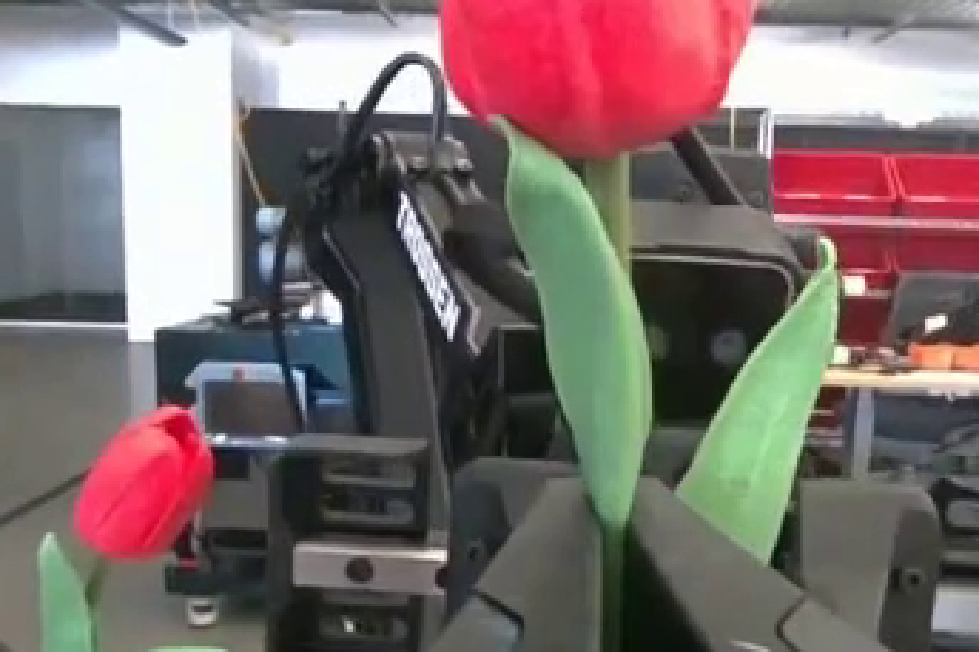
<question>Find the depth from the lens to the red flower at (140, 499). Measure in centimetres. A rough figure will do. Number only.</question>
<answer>25</answer>
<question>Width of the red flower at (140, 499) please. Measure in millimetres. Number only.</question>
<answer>29</answer>
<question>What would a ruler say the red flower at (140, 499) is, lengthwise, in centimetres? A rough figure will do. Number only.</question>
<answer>4</answer>
